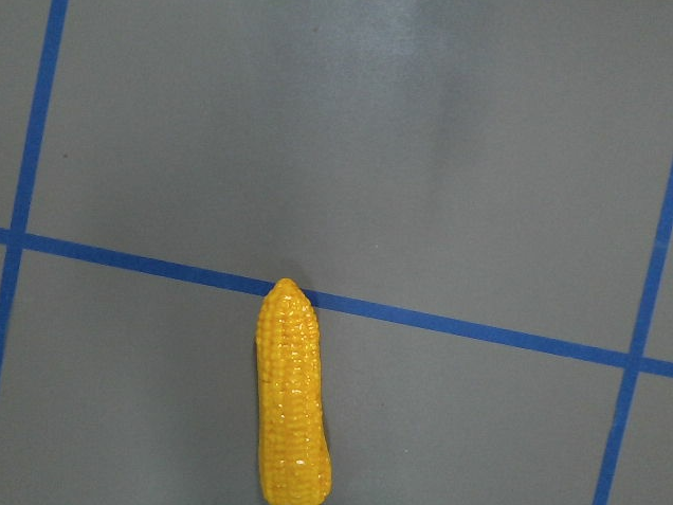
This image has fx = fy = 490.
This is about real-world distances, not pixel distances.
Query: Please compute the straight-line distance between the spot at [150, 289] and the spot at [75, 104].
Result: Roughly 12.1 centimetres.
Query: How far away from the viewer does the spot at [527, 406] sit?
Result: Somewhere near 31.4 centimetres.
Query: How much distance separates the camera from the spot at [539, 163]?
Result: The camera is 30.4 centimetres from the spot at [539, 163].
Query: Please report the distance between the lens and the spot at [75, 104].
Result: Somewhere near 29.4 centimetres.
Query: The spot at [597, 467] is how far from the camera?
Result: It's roughly 31.9 centimetres from the lens.
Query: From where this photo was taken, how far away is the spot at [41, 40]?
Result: Estimated at 29.0 centimetres.
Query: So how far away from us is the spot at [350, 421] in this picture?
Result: It's about 31.2 centimetres away.
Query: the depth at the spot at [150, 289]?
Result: Around 30.2 centimetres.
